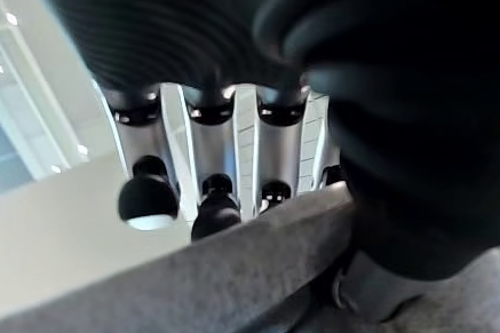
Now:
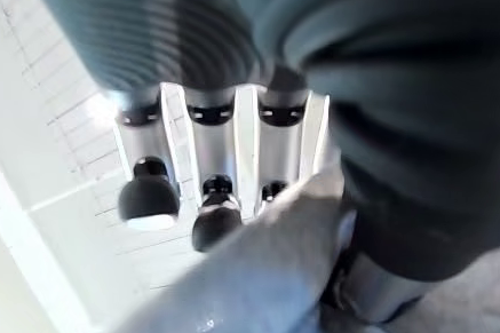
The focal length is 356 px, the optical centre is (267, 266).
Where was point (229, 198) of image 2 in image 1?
on the gripper
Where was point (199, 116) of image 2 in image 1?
on the gripper
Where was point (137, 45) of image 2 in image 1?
on the gripper
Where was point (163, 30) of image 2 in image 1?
on the gripper
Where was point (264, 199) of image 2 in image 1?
on the gripper
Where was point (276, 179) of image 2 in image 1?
on the gripper
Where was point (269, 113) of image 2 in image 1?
on the gripper
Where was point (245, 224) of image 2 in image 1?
on the gripper
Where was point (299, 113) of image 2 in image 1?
on the gripper
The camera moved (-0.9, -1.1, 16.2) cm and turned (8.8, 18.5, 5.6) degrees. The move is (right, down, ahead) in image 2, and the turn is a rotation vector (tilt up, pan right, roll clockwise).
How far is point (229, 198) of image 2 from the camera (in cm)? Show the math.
Match in image 1: it moves with the camera, so can't triangulate
Depth by eye ≈ 16.0 cm
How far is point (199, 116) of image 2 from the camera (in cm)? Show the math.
Match in image 1: it moves with the camera, so can't triangulate
Depth by eye ≈ 14.3 cm
